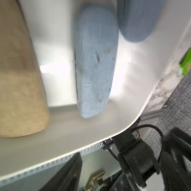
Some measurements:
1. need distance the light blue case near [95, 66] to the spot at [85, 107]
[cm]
approximately 6.5 cm
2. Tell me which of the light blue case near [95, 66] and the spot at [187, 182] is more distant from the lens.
the light blue case near [95, 66]
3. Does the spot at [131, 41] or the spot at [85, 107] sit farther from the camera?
the spot at [85, 107]
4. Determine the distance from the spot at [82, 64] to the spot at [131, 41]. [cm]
approximately 7.8 cm
